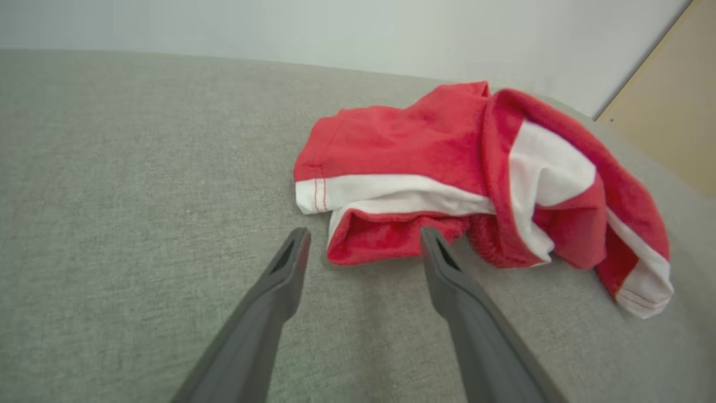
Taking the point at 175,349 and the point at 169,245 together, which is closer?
the point at 175,349

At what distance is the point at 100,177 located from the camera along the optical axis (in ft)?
0.449

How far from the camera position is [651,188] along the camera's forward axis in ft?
0.958

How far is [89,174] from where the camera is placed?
0.137 m

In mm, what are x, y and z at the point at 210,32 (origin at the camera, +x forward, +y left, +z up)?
(485, 261, 291)

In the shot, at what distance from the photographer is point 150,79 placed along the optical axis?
22.1 centimetres

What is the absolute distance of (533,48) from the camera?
0.766 metres

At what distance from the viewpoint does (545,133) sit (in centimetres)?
12.6

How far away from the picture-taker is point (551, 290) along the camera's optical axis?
154mm

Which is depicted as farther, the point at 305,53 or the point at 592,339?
the point at 305,53

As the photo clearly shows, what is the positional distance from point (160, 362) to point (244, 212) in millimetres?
69

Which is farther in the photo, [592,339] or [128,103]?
[128,103]

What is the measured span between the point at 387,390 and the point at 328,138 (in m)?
0.120

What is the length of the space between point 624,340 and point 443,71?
2.334 ft

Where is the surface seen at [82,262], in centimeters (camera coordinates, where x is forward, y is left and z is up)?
(10.6, 11.0, -2.8)

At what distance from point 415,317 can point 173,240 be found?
11.3 cm

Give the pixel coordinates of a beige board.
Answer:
(665, 128)

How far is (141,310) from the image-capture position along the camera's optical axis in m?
0.100
